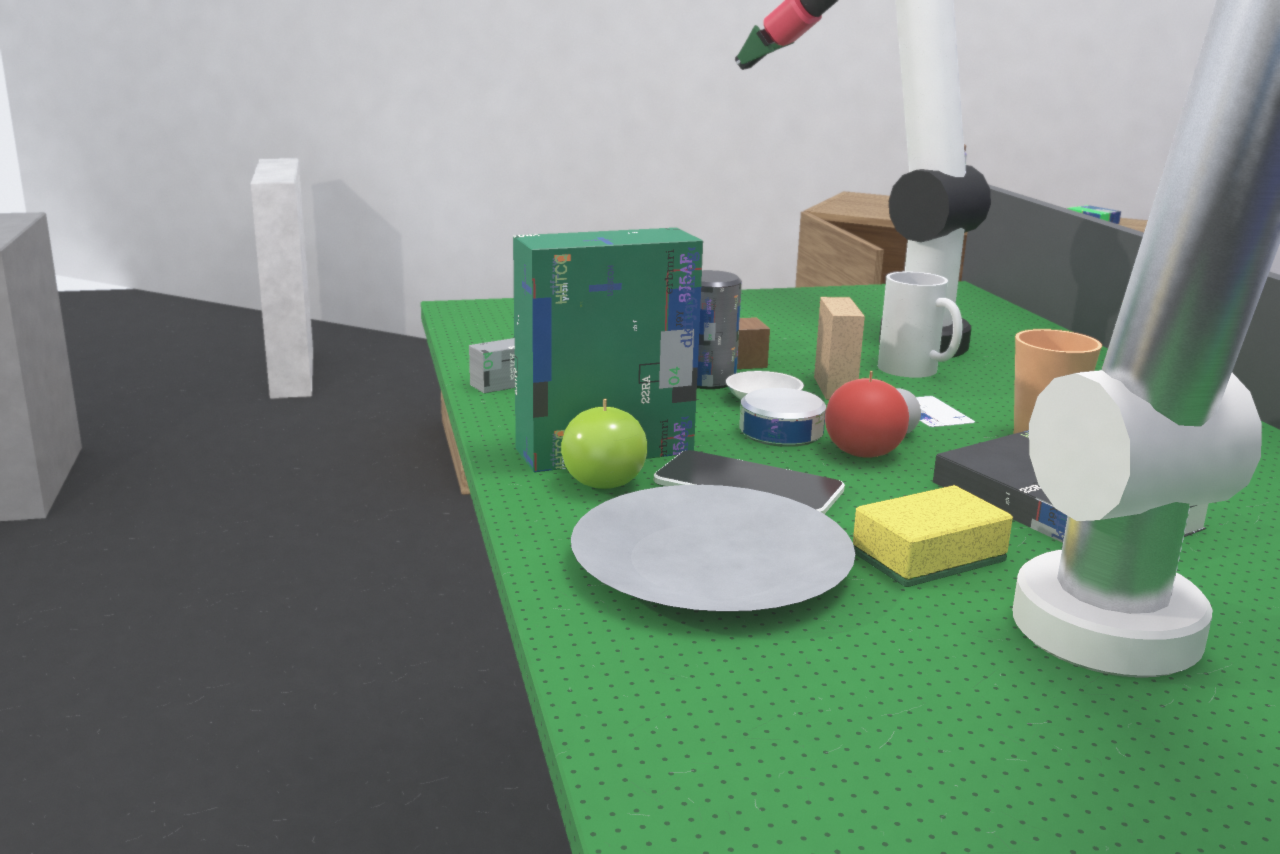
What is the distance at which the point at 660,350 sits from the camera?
1.079 meters

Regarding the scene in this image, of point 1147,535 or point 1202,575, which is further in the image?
point 1202,575

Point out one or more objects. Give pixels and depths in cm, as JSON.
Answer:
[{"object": "sponge", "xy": [931, 535], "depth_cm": 88.0}, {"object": "box", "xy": [606, 335], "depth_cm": 105.4}]

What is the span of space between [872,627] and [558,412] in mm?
368

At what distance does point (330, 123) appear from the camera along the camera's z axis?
4.528 m

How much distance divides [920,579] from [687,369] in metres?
0.316

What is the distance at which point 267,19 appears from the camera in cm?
450.5

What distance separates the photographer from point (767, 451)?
1.139 m

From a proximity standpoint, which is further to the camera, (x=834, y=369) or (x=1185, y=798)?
(x=834, y=369)

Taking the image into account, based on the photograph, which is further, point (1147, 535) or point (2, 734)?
point (2, 734)

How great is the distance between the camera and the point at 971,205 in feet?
4.590

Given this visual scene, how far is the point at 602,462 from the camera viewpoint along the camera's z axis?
1.007m

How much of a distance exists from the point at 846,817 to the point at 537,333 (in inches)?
20.88

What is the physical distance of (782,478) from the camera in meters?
1.056

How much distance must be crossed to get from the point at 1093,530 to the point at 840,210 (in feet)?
6.258

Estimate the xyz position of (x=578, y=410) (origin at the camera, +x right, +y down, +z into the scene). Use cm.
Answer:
(-5.6, -1.5, 106.9)

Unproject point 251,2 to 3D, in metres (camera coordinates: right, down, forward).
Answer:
(-1.492, -1.631, 4.513)

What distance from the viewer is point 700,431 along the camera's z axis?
3.891ft
